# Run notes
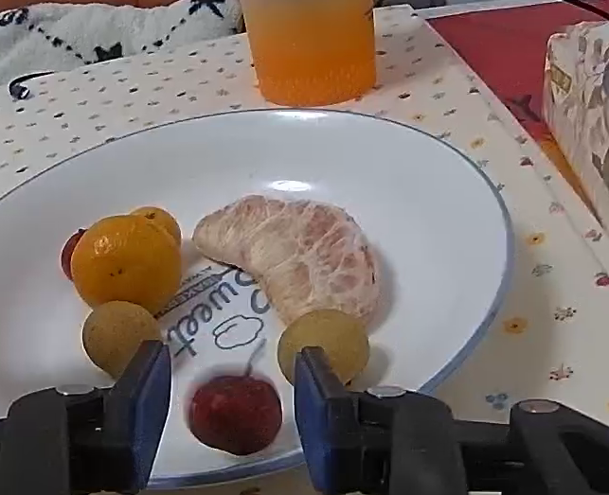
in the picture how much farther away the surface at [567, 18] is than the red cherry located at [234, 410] ~35.2 centimetres
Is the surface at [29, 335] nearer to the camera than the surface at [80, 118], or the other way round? The surface at [29, 335]
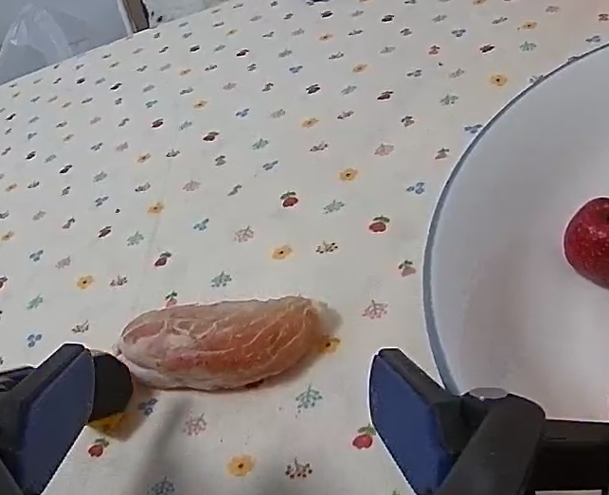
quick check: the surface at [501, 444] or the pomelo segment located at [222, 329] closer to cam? The surface at [501, 444]
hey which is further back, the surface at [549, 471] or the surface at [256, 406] The surface at [256, 406]
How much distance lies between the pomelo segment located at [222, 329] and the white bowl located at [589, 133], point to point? ~13.5 centimetres
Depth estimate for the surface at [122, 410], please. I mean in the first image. ~10.2 centimetres
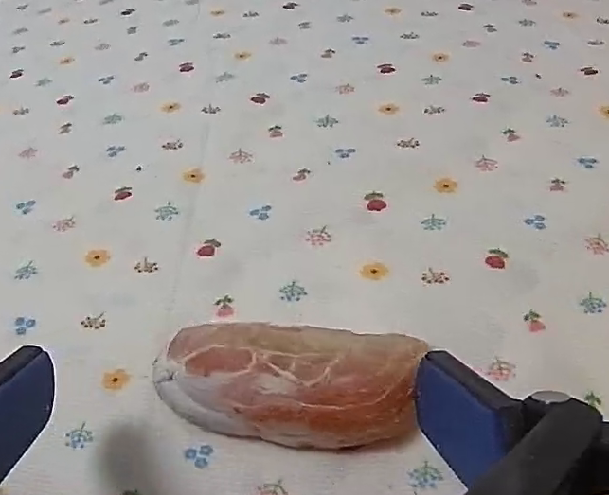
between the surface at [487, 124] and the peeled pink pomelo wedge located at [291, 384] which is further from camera The surface at [487, 124]
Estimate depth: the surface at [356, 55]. ~30.5 centimetres
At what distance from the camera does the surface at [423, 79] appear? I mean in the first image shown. ~42.1 centimetres
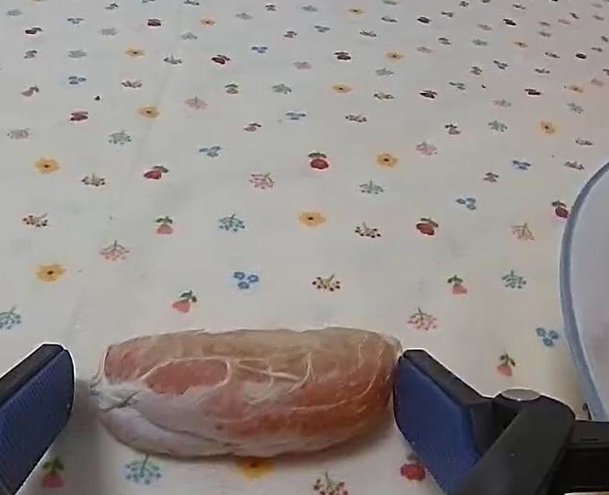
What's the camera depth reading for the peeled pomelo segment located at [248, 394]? ~13.3 centimetres
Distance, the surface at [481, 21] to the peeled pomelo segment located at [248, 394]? ~30.1 centimetres
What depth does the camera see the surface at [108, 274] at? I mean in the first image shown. ~24.1 centimetres
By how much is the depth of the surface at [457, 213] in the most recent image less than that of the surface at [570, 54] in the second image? 6.4 centimetres
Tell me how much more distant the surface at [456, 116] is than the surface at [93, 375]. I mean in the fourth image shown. ~11.5 centimetres
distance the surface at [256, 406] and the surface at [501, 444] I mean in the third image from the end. ~13.8 centimetres
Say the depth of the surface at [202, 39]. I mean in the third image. ~32.7 centimetres
